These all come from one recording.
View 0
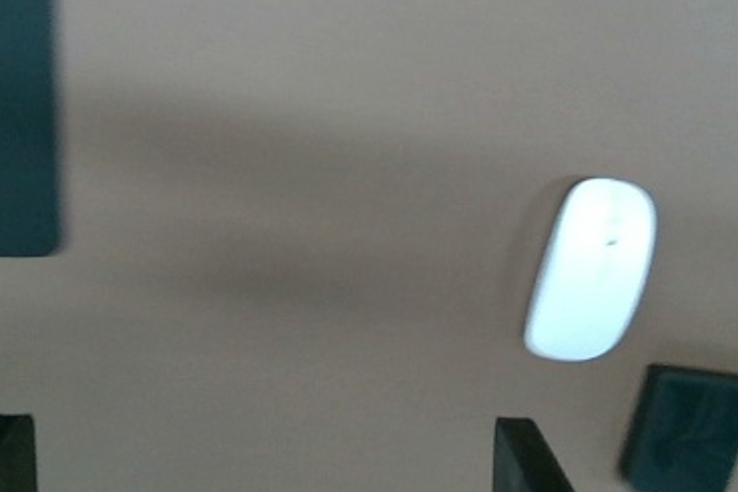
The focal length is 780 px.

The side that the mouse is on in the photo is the right.
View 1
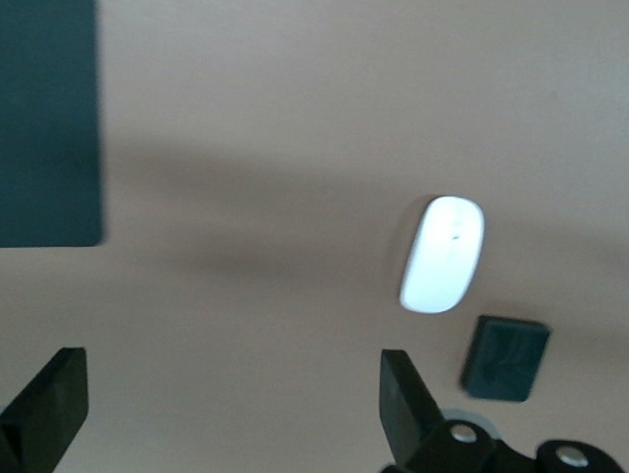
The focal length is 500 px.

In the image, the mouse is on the right.
